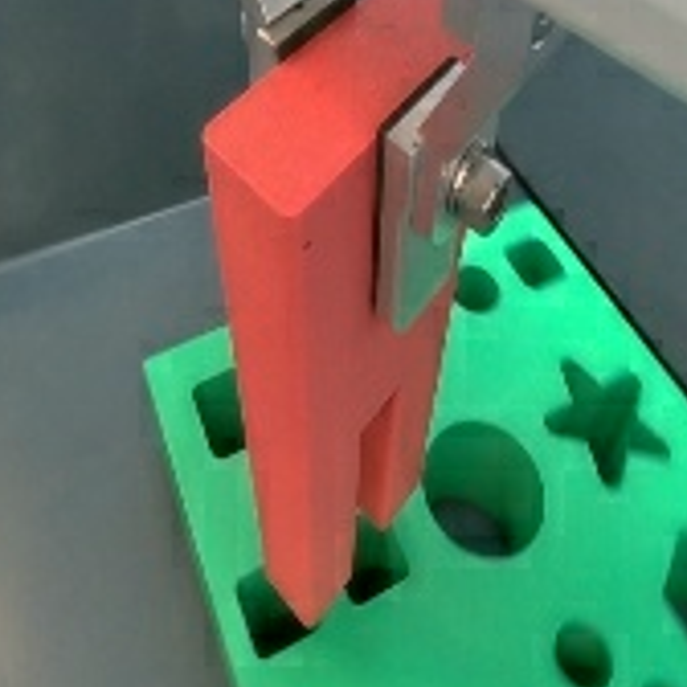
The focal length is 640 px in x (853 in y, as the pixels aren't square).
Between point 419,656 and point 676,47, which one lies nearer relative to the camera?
point 676,47

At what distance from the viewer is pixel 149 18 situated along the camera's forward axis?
380 millimetres

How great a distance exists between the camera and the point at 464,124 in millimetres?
112

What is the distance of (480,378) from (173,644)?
0.557 ft

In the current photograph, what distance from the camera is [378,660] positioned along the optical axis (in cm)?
23.6

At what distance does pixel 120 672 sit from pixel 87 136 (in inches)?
9.52

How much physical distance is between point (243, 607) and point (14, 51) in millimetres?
268

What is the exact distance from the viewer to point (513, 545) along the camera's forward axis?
0.312 meters

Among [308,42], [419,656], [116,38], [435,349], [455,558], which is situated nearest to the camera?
[308,42]

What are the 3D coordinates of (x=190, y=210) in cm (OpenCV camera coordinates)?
(-10.4, -6.7, 43.0)

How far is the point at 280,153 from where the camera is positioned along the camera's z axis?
4.39 inches

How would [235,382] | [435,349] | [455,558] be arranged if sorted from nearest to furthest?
1. [435,349]
2. [455,558]
3. [235,382]

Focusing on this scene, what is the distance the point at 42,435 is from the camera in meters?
0.333

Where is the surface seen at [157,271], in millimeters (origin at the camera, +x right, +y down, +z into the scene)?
(-117, -34, 400)

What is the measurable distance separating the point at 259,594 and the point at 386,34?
7.39 inches

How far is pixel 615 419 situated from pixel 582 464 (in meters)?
0.049

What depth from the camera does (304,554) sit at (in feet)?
0.607

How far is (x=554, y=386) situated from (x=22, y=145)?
0.316 meters

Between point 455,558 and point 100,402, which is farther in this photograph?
point 100,402

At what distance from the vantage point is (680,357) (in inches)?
14.76

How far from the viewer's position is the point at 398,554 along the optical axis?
264mm

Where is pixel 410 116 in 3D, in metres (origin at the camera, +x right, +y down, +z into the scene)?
(0.012, -0.030, 0.112)

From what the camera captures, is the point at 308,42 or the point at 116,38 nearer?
the point at 308,42
